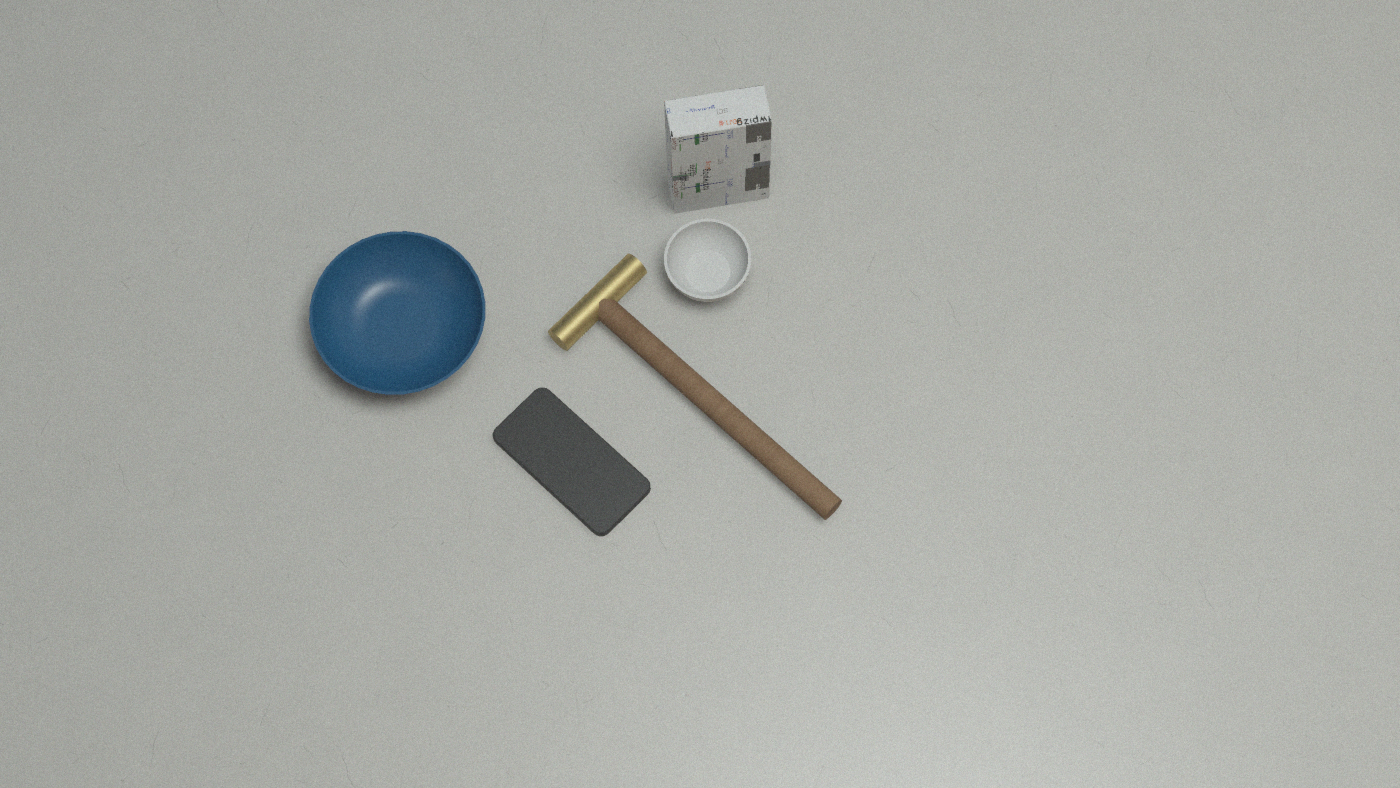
- Judge whether the hammer at (685, 379) lies more than 6.3 metres away from the camera.
= no
- Depth reading at the phone at (571, 461) (m)?
= 2.64
- I want to know how far the spot at pixel (689, 188) is from the camera. I need it in m.
= 2.69
- Give an estimate of the distance between the spot at pixel (130, 153) and the bowl at (397, 312). I need it in m.
= 0.32
- What depth does the camera see the bowl at (397, 312) at (m)?
= 2.70
- For this image, determine the depth of the spot at pixel (130, 153). I need it in m.
= 2.76
- Tell me how far into the scene the spot at pixel (814, 92) sits, measured from the camera. I need it in m.
= 2.78
- Guess how far the spot at pixel (769, 437) is from the lens. I need it in m.
= 2.63
